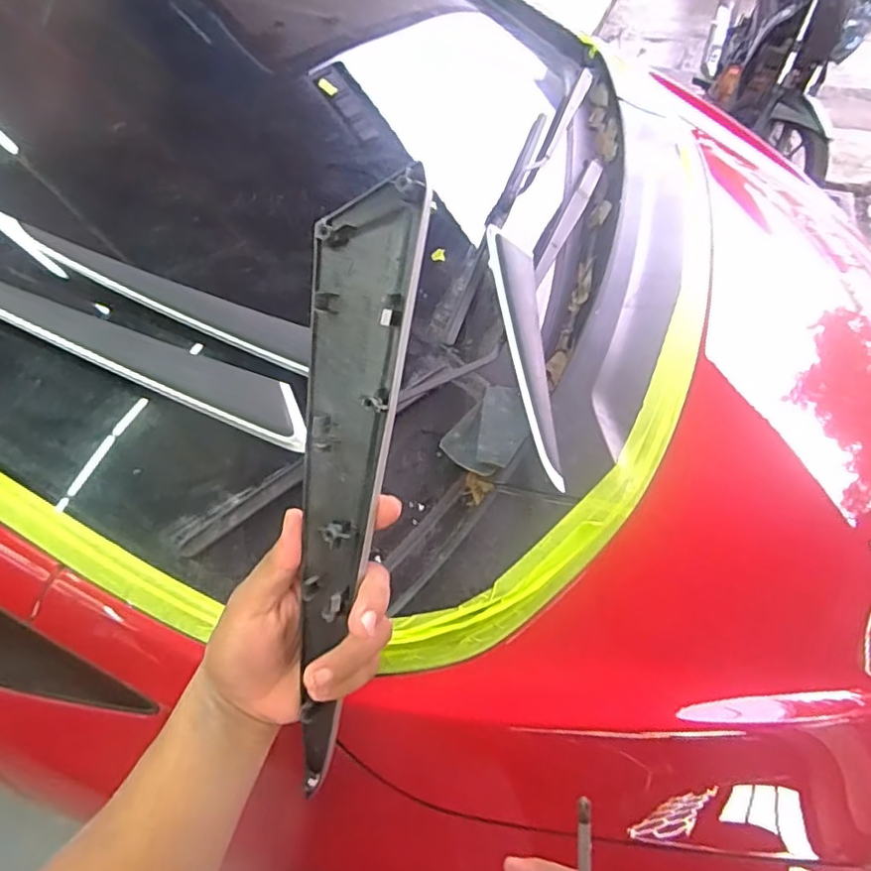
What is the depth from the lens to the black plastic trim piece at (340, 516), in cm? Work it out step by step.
Edges: (407, 168), (304, 789)
True span across the view ≈ 35.3 cm
Span in the image = √((407 - 304)² + (789 - 168)²) = 629 px
Focal length ≈ 610 px
Distance from the camera = focal length × true span / span in the image = 610 × 35.3 / 629 = 34.2 cm
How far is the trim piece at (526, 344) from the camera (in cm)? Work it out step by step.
Edges: (514, 243), (549, 481)
True span across the view ≈ 27.9 cm
Span in the image = √((549 - 514)² + (481 - 243)²) = 241 px
Distance from the camera = focal length × true span / span in the image = 610 × 27.9 / 241 = 70.6 cm
